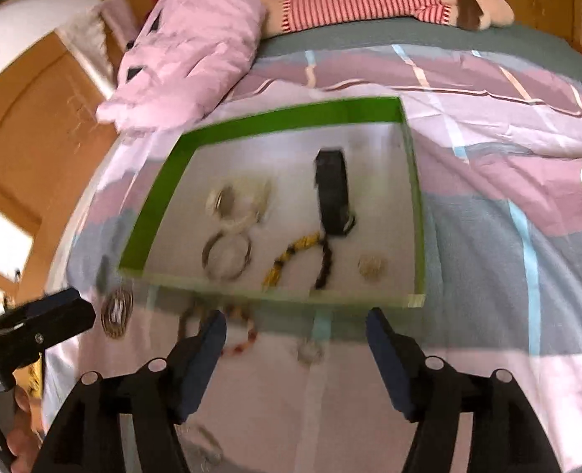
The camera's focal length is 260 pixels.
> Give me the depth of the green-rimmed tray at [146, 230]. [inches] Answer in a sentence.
The green-rimmed tray at [146, 230] sits 10.2 in from the camera.
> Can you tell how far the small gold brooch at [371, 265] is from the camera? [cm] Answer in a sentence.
Along the camera's viewing axis, the small gold brooch at [371, 265] is 21.4 cm out.
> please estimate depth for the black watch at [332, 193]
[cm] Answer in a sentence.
The black watch at [332, 193] is at a depth of 20.9 cm.
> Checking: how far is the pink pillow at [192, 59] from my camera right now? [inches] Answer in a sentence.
The pink pillow at [192, 59] has a depth from the camera of 17.7 in.
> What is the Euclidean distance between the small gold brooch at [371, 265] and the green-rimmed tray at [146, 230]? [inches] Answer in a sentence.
From the small gold brooch at [371, 265] to the green-rimmed tray at [146, 230] it is 9.4 in.
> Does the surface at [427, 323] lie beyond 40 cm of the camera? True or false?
false
